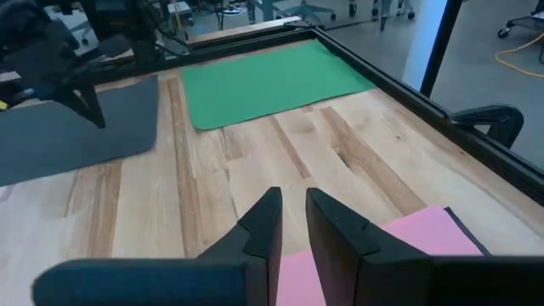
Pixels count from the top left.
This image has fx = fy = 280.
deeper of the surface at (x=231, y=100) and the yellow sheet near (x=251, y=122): Not in view.
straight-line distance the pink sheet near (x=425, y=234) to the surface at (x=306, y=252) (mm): 112
